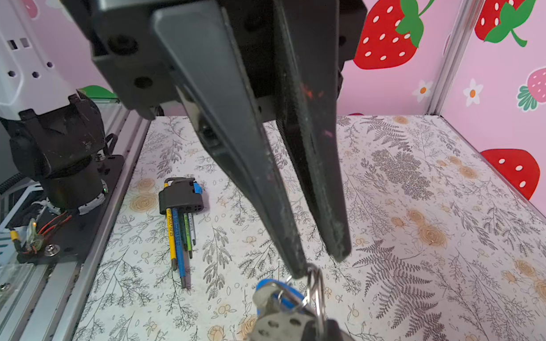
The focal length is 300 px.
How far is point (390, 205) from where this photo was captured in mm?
495

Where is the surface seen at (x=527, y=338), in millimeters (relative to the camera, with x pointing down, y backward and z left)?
(196, -323, -315)

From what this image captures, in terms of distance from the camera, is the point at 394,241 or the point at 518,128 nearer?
the point at 394,241

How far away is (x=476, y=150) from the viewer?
63.4 cm

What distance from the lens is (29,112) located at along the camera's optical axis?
37.0 cm

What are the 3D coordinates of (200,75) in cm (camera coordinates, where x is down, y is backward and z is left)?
(-2.5, -8.8, 1.9)

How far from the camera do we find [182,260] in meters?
0.405

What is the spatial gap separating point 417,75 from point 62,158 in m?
0.757

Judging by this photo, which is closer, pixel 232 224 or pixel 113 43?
pixel 113 43

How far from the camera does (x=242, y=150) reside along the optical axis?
0.283ft

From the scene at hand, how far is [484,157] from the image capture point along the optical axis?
0.640 meters

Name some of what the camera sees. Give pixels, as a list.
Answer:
- blue-tag key (281,295)

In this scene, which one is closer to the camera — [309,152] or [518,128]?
[309,152]

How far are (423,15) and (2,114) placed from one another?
2.499ft

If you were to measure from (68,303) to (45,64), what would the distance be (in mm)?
250

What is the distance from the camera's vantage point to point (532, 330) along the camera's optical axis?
0.330 m

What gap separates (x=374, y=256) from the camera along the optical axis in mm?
416

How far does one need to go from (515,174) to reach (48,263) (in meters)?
0.801
